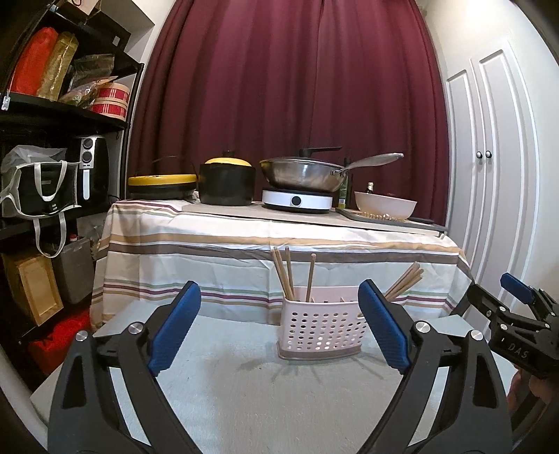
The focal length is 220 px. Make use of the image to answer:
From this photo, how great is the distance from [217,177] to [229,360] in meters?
0.571

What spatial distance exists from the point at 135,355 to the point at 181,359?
1.248ft

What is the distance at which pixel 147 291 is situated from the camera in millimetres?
578

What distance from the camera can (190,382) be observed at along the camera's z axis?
0.924 feet

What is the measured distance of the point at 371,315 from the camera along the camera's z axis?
0.098 meters

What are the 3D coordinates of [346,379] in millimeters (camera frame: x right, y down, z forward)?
(127, 295, 321)

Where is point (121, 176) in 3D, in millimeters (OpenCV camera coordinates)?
(-779, -243, 832)

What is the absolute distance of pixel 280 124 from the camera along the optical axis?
40.67 inches

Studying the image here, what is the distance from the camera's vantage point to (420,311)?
0.561 metres

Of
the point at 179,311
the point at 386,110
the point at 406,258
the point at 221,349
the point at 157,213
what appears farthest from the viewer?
the point at 386,110

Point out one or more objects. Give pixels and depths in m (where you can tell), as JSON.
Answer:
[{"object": "pink perforated utensil basket", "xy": [321, 331], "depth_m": 0.373}, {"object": "grey table", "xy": [244, 401], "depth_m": 0.264}, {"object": "striped cloth", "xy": [279, 244]}, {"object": "white bowl", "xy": [384, 207], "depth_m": 0.628}, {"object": "yellow-lidded black pot", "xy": [227, 182], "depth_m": 0.721}, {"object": "steel wok", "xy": [307, 171], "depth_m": 0.642}]

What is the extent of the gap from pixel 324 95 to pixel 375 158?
2.104 feet

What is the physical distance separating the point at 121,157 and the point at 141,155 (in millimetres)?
155

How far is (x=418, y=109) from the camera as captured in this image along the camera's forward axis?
0.862 metres

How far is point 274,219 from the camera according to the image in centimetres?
64.3

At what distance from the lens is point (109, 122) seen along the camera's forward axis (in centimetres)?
66.1

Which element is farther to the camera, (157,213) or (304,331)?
(157,213)

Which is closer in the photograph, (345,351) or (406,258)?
(345,351)
